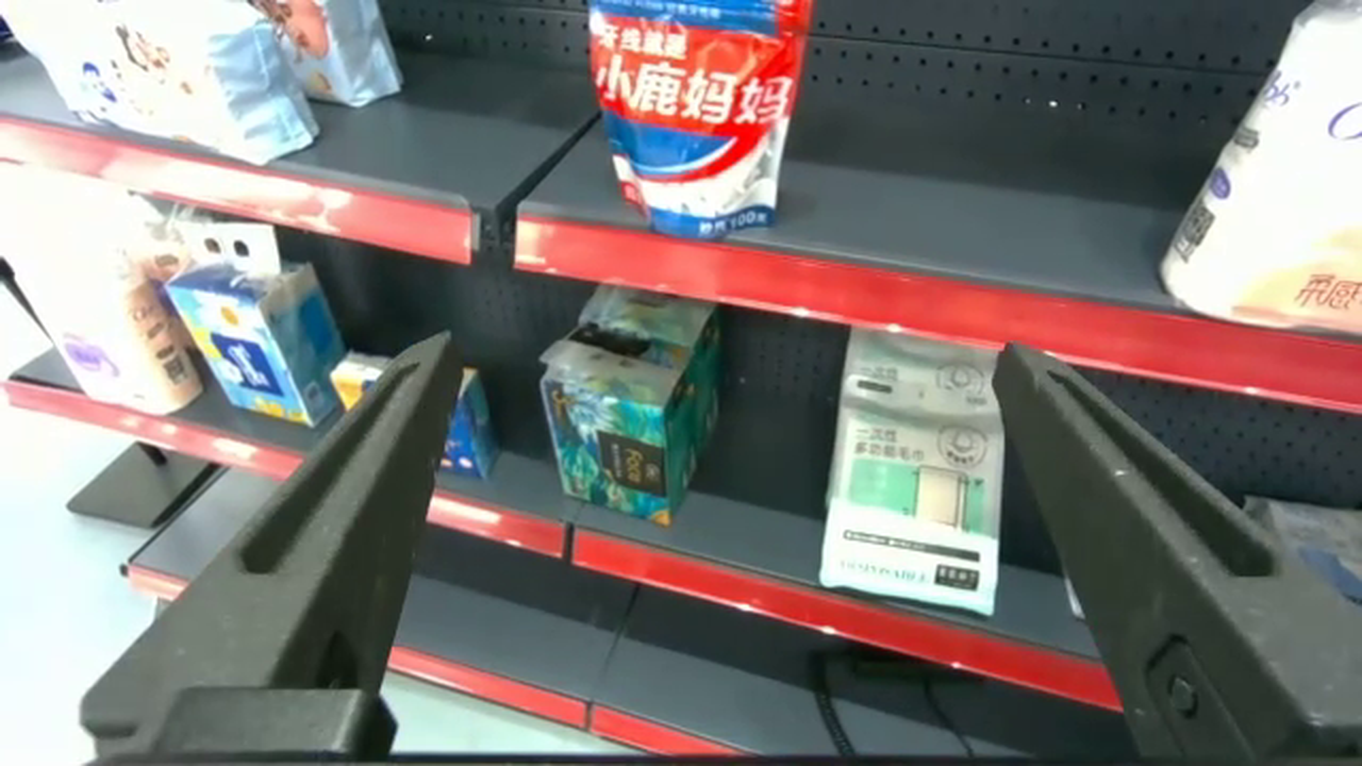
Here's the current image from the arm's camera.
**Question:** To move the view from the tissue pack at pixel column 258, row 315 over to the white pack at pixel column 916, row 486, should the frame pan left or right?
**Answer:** right

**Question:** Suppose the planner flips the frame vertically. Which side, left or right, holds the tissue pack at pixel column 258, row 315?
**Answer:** left

